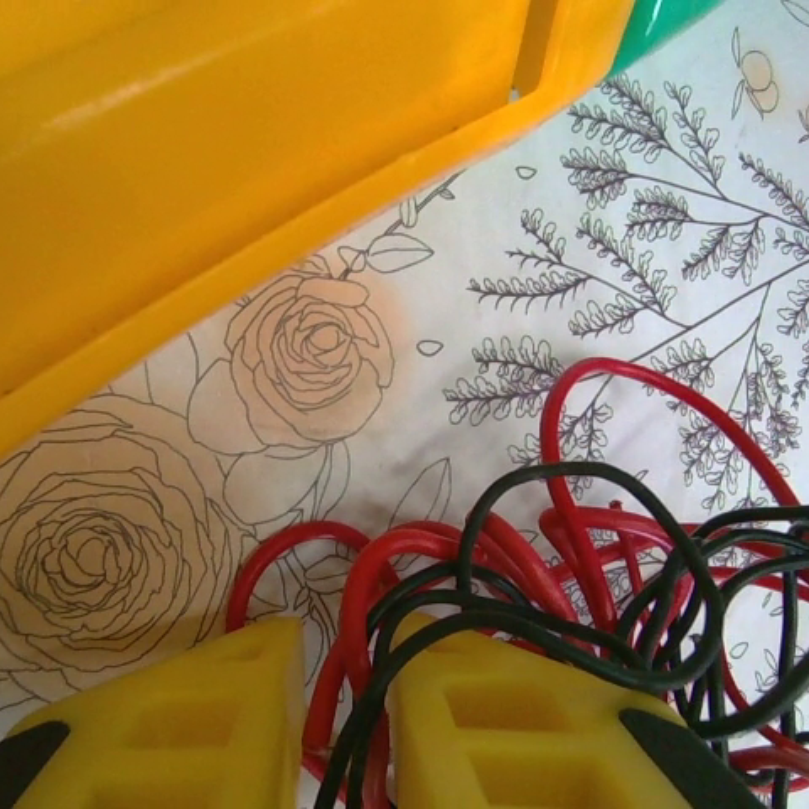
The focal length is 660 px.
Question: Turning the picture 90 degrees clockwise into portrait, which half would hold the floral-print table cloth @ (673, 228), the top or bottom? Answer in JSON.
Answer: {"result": "bottom"}

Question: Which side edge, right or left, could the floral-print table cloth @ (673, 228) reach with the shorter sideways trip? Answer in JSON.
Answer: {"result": "right"}

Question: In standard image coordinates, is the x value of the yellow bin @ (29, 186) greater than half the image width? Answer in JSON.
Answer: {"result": "no"}

